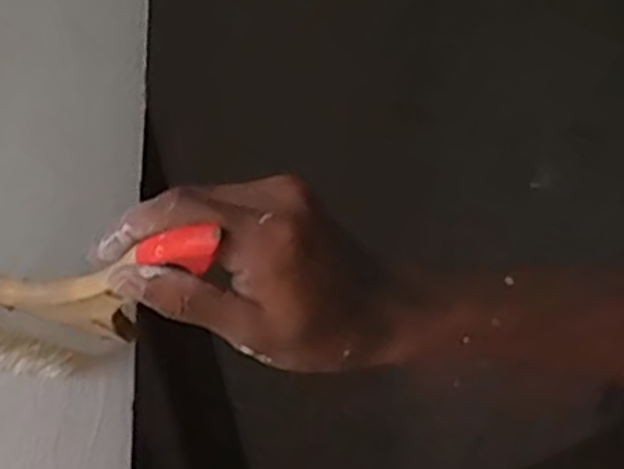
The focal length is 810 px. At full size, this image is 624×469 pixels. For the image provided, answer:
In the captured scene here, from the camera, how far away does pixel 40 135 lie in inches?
16.53

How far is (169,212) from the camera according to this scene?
0.985ft

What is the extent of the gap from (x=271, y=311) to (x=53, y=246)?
6.72 inches

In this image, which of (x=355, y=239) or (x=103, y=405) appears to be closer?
(x=355, y=239)

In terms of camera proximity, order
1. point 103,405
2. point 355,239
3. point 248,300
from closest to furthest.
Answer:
point 248,300 → point 355,239 → point 103,405

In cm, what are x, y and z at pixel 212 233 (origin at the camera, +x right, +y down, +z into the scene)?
(-3.6, 0.0, 29.4)

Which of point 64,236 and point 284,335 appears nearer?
point 284,335

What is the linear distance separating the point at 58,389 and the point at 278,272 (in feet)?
0.710

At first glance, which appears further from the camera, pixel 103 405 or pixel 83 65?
pixel 103 405

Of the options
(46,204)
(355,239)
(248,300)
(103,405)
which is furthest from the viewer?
(103,405)

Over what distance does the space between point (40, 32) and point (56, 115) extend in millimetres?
43

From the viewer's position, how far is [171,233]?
0.299 meters

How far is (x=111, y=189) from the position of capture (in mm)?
448

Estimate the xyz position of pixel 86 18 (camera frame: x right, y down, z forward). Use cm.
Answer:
(-12.0, -11.5, 43.1)

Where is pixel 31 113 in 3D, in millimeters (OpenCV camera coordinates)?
(-145, -63, 415)

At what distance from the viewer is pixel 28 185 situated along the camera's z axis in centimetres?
41.9

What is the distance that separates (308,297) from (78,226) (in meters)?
0.179

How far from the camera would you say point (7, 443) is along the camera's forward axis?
0.447m

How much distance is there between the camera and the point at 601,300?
37.6 cm

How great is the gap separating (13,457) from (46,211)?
0.470ft

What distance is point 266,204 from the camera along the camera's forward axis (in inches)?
12.17

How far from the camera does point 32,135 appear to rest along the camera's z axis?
0.417 m

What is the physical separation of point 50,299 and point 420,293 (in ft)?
0.539
